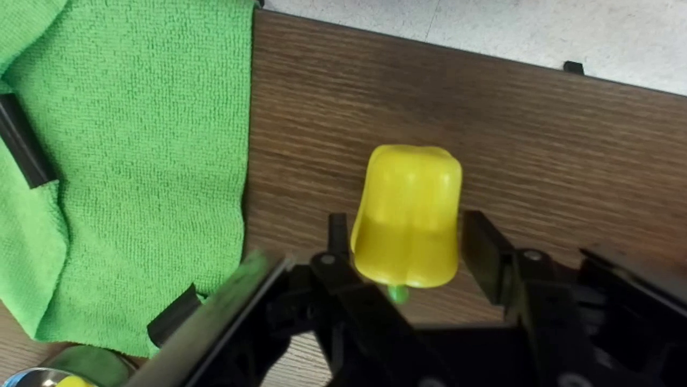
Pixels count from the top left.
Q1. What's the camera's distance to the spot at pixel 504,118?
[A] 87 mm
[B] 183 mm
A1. [B]

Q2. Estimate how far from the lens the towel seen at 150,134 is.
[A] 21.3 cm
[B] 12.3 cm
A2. [A]

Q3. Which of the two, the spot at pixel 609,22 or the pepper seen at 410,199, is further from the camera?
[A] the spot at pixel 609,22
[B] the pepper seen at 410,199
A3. [A]

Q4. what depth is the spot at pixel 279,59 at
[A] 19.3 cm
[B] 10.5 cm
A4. [A]

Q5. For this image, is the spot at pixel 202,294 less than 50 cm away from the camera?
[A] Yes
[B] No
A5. [A]

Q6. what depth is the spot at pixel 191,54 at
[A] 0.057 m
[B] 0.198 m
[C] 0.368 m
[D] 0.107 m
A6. [B]

